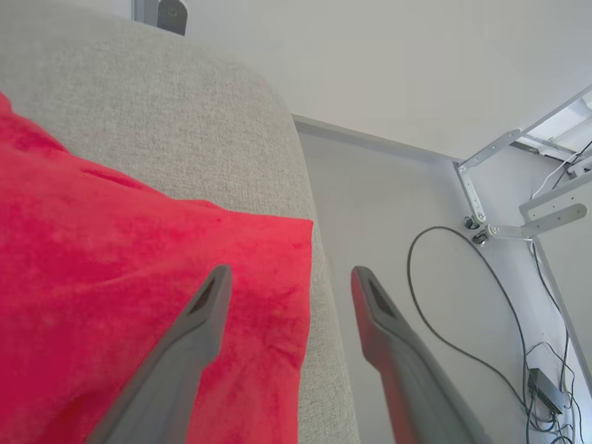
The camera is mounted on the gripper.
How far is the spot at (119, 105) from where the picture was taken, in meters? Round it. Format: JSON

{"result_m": 0.22}

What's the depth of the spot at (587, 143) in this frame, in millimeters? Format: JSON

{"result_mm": 1054}

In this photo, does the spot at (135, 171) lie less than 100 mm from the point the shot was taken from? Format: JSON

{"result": false}

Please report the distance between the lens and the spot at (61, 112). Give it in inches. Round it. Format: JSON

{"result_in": 8}

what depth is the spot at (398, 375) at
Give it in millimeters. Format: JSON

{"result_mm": 68}

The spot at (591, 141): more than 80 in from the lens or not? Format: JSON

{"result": false}

